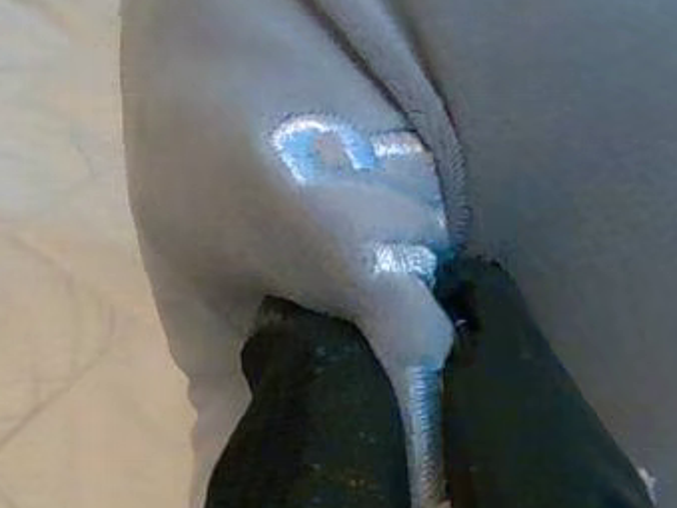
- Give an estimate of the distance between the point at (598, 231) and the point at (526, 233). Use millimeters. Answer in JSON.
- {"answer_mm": 9}
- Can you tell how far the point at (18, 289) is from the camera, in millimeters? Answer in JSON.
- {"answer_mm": 360}
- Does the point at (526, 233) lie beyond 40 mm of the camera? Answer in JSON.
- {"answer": true}
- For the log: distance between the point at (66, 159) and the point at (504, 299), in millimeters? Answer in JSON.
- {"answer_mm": 386}
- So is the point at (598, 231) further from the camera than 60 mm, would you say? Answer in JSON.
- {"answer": true}
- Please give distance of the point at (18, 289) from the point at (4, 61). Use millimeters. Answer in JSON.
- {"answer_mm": 200}
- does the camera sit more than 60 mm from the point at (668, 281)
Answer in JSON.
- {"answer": true}
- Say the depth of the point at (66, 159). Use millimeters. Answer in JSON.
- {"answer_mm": 430}
